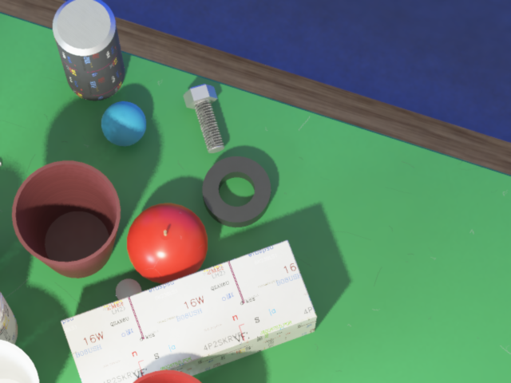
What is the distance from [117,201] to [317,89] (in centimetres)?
112.1

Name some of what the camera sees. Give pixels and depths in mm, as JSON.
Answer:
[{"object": "bolt", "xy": [205, 114], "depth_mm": 1754}, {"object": "ball", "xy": [124, 124], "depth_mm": 1730}]

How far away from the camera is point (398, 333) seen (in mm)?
1722

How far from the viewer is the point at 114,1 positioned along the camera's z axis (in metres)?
2.699

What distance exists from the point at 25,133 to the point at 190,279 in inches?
8.81

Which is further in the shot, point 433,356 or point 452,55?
point 452,55

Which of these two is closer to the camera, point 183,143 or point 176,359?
point 176,359

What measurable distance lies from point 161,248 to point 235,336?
100 mm

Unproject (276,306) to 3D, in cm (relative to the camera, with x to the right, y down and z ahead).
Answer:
(1.8, 9.7, 165.7)

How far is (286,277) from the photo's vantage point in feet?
5.457

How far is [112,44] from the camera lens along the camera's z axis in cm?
166.4

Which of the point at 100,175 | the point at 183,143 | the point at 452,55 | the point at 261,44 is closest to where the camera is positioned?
the point at 100,175

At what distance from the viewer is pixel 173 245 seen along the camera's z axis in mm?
1677

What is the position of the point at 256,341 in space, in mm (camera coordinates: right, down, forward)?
(1, 127, 1665)

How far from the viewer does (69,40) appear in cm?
165.0

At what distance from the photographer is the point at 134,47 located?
274.8 centimetres

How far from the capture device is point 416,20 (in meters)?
2.390

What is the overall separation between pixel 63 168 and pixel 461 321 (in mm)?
374
